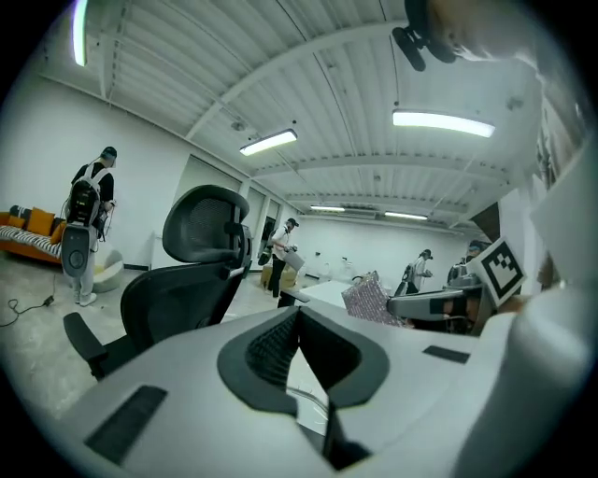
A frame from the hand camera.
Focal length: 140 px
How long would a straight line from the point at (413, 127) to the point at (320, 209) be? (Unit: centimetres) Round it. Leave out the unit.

382

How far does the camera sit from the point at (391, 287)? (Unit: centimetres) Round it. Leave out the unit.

377

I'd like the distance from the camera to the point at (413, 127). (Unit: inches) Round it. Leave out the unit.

51

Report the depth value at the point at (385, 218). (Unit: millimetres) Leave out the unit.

4201

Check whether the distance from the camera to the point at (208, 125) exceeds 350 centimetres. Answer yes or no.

No.

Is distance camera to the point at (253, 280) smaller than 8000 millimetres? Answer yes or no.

Yes.

